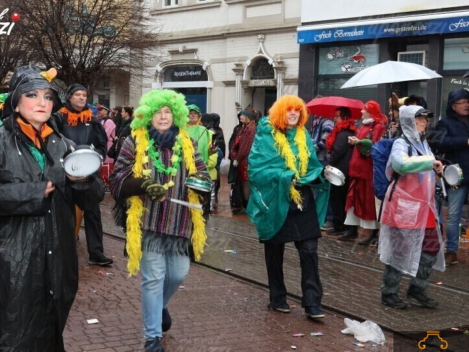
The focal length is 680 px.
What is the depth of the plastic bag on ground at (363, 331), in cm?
545.3
